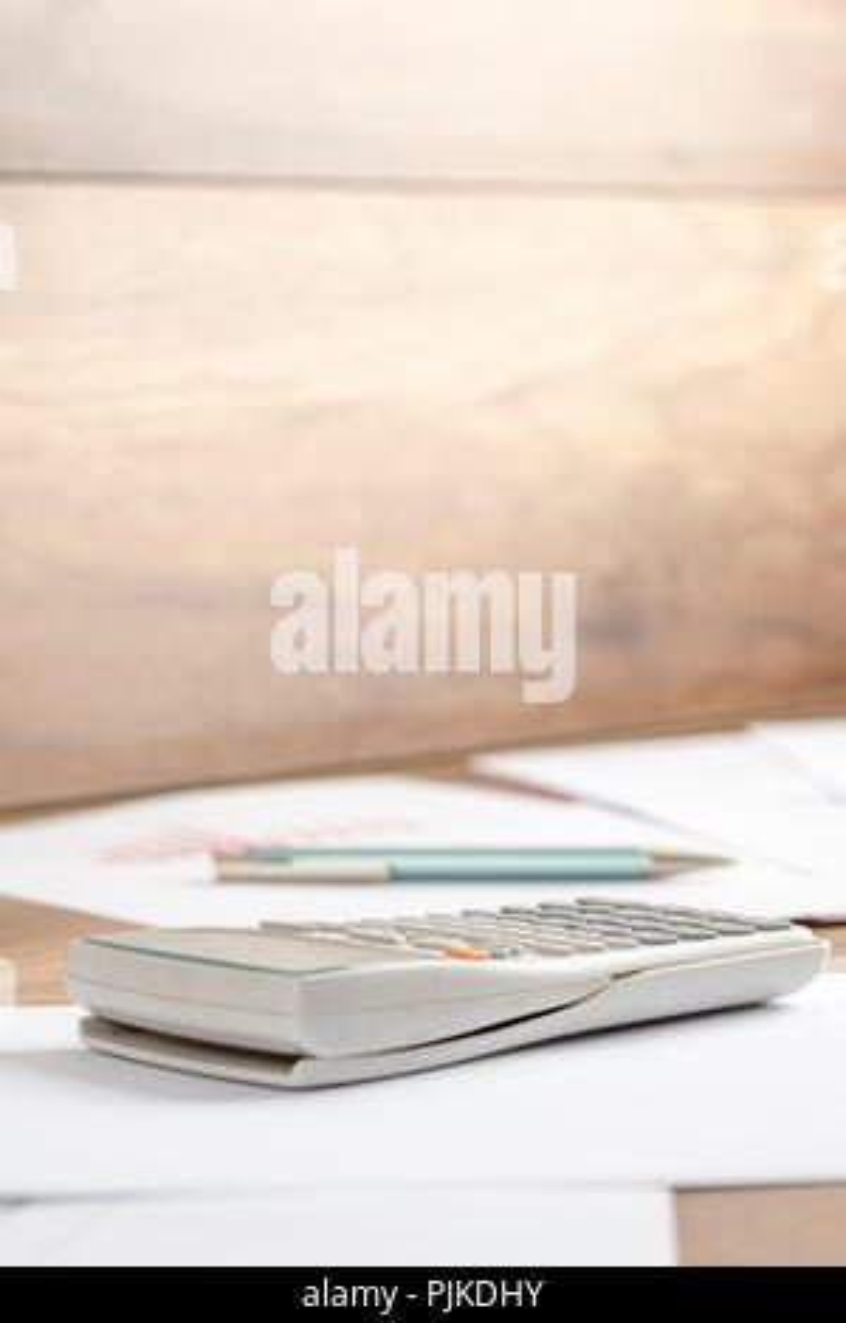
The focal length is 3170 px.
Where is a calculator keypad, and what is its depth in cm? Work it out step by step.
Pixel: (540, 926)
Edge pixels: (269, 926), (788, 926)
Span in the image = 788 − 269 = 519 px
Real span ≈ 10.8 cm
Distance from the camera = focal length × real span / span in the image = 3170 × 10.8 / 519 = 66.0 cm
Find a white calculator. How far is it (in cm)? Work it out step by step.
Pixel: (418, 983)
Edge pixels: (74, 1000), (824, 954)
Span in the image = √((824 − 74)² + (1000 − 954)²) = 751 px
Real span ≈ 14.7 cm
Distance from the camera = focal length × real span / span in the image = 3170 × 14.7 / 751 = 62.0 cm
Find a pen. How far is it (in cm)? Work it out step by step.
Pixel: (452, 864)
Edge pixels: (221, 864), (723, 858)
Span in the image = √((723 − 221)² + (864 − 858)²) = 502 px
Real span ≈ 13.1 cm
Distance from the camera = focal length × real span / span in the image = 3170 × 13.1 / 502 = 82.7 cm
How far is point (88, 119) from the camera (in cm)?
107.3
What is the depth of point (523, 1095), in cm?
60.0
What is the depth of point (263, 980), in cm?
59.6
